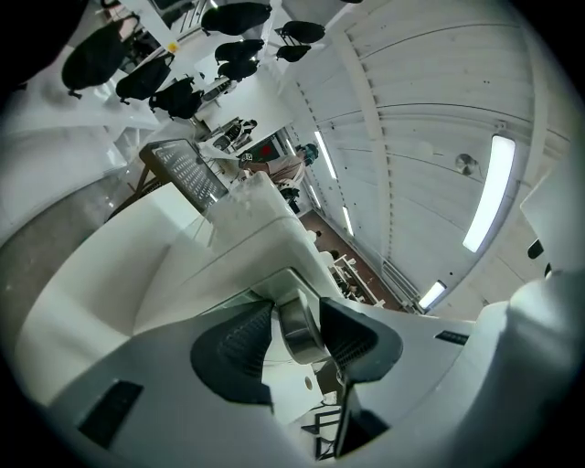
Query: Checking: how far is pixel (308, 260) from my camera right now?
Result: 0.09 m
Query: Give me the range from the camera to pixel (167, 222).
Result: 0.28 m
Query: How much is the distance from pixel (308, 260) to pixel (362, 286)?
Result: 4.50 m
